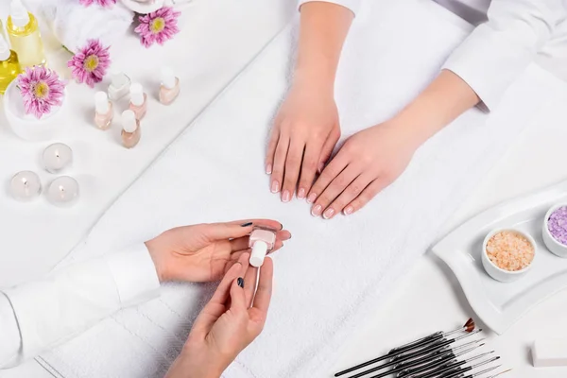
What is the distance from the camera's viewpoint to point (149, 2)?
1.28 meters

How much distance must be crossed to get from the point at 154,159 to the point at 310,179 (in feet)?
0.81

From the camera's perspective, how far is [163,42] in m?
1.34

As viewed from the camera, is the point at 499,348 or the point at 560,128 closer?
the point at 499,348

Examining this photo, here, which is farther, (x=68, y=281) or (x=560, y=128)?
(x=560, y=128)

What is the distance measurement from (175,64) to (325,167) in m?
0.32

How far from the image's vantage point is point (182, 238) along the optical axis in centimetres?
108

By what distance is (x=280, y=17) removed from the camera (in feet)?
4.61

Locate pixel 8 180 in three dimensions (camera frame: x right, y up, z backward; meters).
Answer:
(-0.41, 0.01, -1.20)

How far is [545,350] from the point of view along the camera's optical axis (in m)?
1.11

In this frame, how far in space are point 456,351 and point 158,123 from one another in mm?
578

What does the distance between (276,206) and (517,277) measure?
14.4 inches

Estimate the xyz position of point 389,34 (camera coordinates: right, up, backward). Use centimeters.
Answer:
(19, 27, -139)

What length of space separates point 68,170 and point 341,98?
455mm

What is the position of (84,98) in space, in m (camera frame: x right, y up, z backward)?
(-0.32, 0.14, -1.28)

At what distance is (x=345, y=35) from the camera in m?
1.36

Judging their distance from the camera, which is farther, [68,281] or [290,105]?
[290,105]

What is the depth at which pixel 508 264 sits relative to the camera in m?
1.14

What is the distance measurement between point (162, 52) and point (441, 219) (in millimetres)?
541

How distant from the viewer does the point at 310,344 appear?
1.09 metres

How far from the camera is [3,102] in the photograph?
4.12ft
